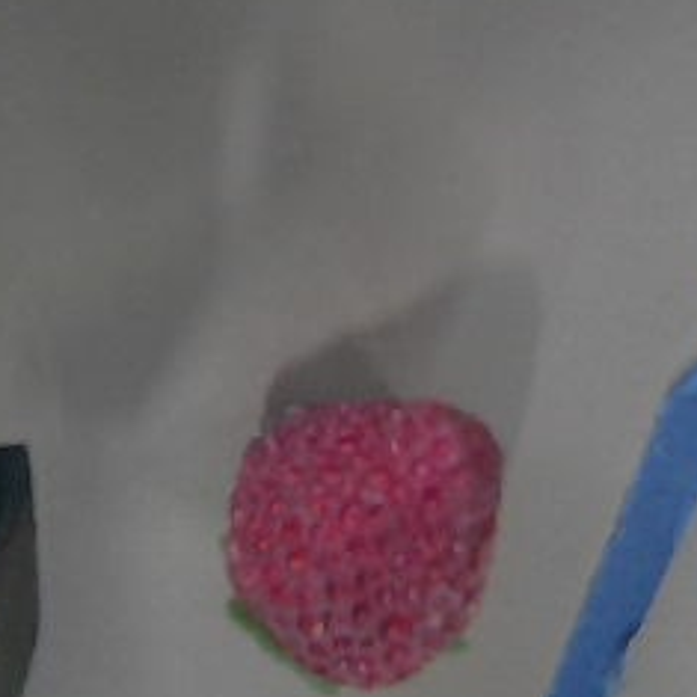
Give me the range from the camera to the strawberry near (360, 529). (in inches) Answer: around 6 inches
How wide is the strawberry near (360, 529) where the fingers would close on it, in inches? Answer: around 1 inch
